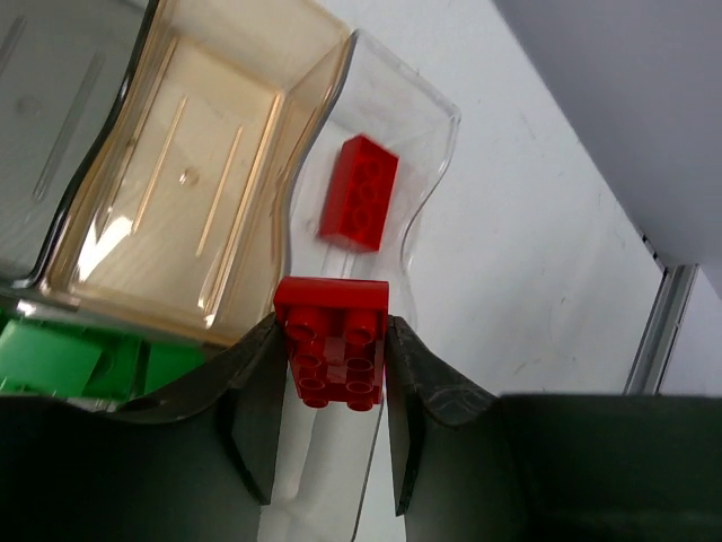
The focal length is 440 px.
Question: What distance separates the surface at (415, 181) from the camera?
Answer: 11.0 inches

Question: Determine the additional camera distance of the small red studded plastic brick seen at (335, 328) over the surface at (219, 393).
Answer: 2.0 inches

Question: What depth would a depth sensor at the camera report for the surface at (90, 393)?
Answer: 7.5 inches

